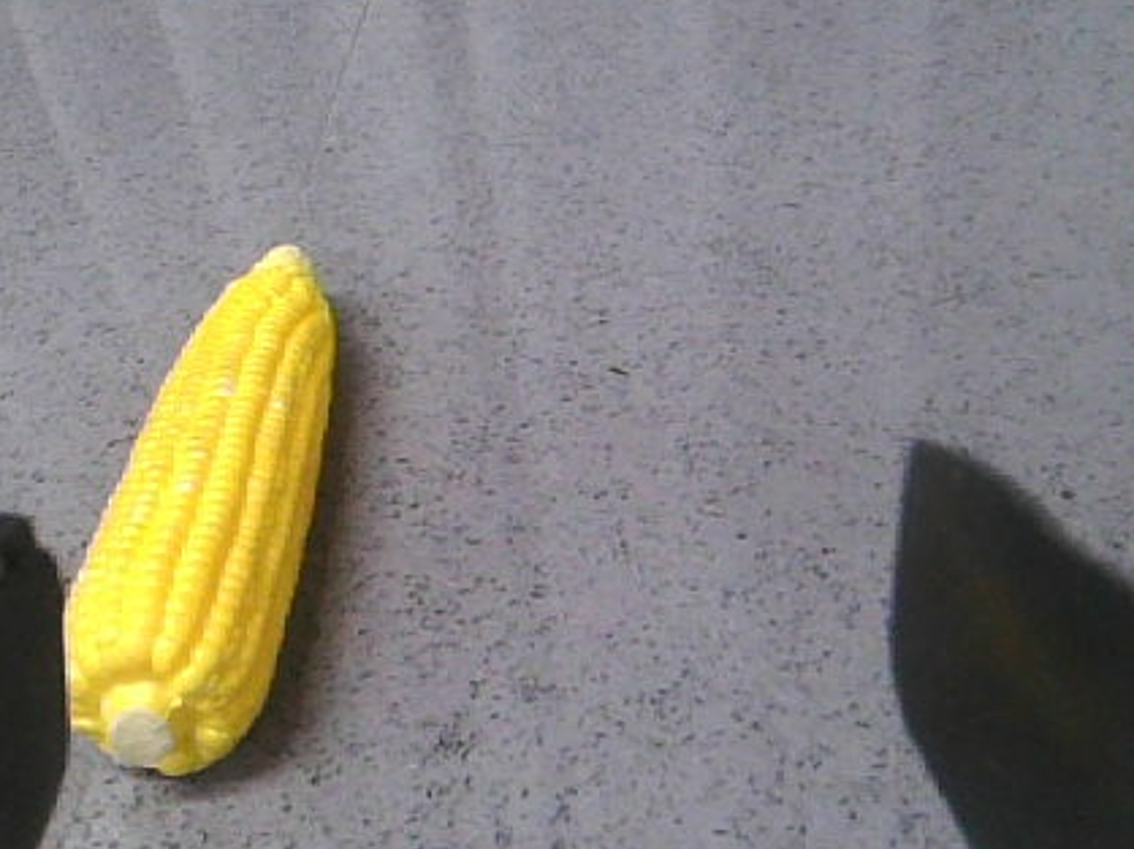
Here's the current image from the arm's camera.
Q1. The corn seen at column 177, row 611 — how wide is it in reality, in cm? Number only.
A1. 4.6

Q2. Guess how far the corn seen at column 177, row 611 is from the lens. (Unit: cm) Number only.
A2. 28.6

